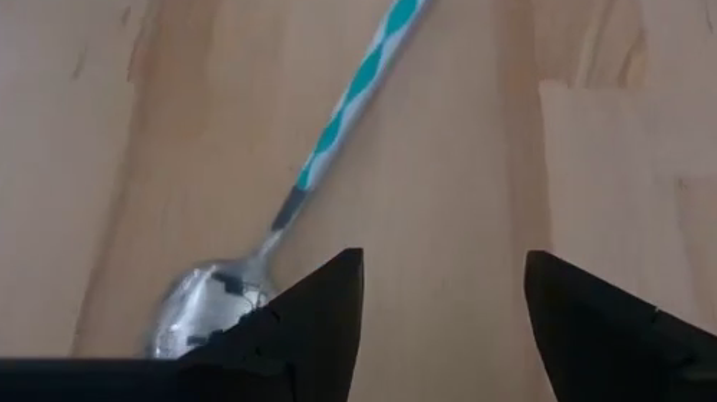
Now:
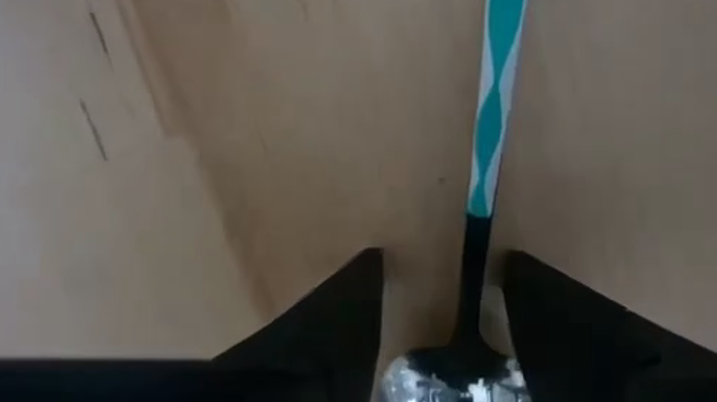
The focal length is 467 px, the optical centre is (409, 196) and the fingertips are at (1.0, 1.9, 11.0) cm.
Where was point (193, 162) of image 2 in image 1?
[133, 102]
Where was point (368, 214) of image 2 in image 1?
[230, 177]
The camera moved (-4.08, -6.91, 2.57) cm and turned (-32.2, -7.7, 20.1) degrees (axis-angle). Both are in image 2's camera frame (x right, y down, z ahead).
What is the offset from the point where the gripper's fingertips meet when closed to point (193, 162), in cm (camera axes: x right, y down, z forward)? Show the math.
Same point in image 1: (133, 102)
Lens distortion: small
Corrected for the turn = (133, 102) rotated by (32.2, 7.7, -20.1) degrees = (90, -90)
Shift in y = -90 - 162 = -252 px
Pixels from centre = -90 - 196 = -286 px
Depth = (focal length × move down - pixels from centre × move ahead) / shift = (467 × (-6.91) - (-286) × 2.57) / (-252) = (-3226.97 - (-735.02)) / (-252) = -2491.95 / (-252) = 9.9 cm
Right of the camera = (x - centre x) × depth / focal length = (193 - 409) × 9.9 / 467 = -4.6 cm
Down from the camera = (y - centre y) × depth / focal length = (162 - 196) × 9.9 / 467 = -0.7 cm
Offset = (right, down, depth) - fingertips = (-4.6, -0.7, 9.9) - (1.0, 1.9, 11.0) = (-5.6, -2.6, -1.1) cm
Would closing now pinch that exact spot? no
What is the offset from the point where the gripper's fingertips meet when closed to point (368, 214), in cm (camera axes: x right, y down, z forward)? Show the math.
Same point in image 1: (230, 177)
Lens distortion: small
Corrected for the turn = (230, 177) rotated by (32.2, 7.7, -20.1) degrees = (232, -44)
Shift in y = -44 - 214 = -258 px
Pixels from centre = -44 - 196 = -240 px
Depth = (focal length × move down - pixels from centre × move ahead) / shift = (467 × (-6.91) - (-240) × 2.57) / (-258) = (-3226.97 - (-616.8)) / (-258) = -2610.17 / (-258) = 10.1 cm
Right of the camera = (x - centre x) × depth / focal length = (368 - 409) × 10.1 / 467 = -0.9 cm
Down from the camera = (y - centre y) × depth / focal length = (214 - 196) × 10.1 / 467 = 0.4 cm
Offset = (right, down, depth) - fingertips = (-0.9, 0.4, 10.1) - (1.0, 1.9, 11.0) = (-1.9, -1.5, -0.9) cm
Would closing now pinch that exact spot? maybe
